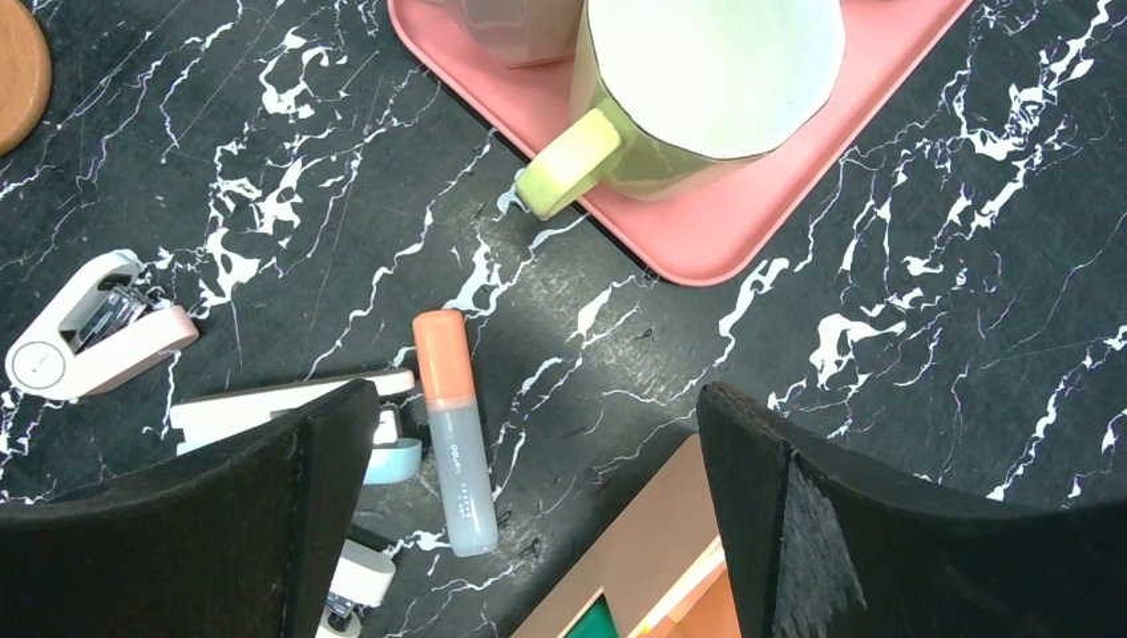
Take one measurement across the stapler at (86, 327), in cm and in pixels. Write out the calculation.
Real size ≈ 4.6 cm
Edge pixels: (61, 288), (121, 382)
Apparent size = √((121 − 61)² + (382 − 288)²) = 112 px
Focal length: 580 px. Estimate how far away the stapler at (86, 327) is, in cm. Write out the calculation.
Distance from the camera = focal length × real size ÷ apparent size = 580 × 4.6 ÷ 112 = 23.8 cm
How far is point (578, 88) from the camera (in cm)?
21.5
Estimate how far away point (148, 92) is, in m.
0.27
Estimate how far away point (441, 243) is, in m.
0.28
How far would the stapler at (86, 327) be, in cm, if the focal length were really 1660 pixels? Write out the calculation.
Distance from the camera = focal length × real size ÷ apparent size = 1660 × 4.6 ÷ 112 = 68.2 cm
